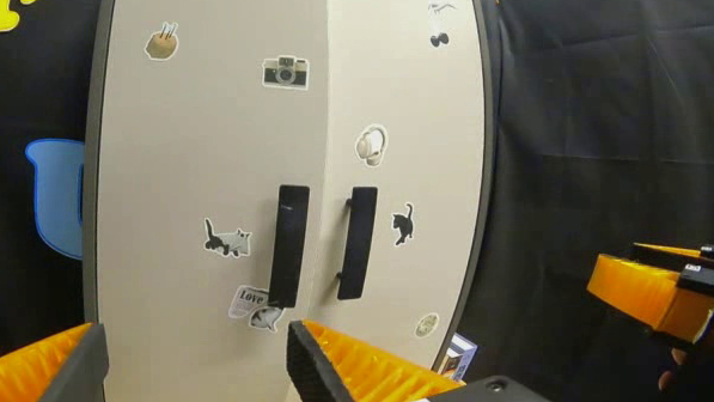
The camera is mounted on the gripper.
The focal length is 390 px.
Q: Between point (7, 237) and point (127, 42), how far is it?
1) 360 mm
2) 677 mm
A: 2)
Q: what is distance of point (7, 237) to the camera
1) 602 mm
2) 407 mm
3) 889 mm
A: 1)
Q: Is point (274, 379) at a shallower depth than point (69, 136)?
1) Yes
2) No
A: 1)
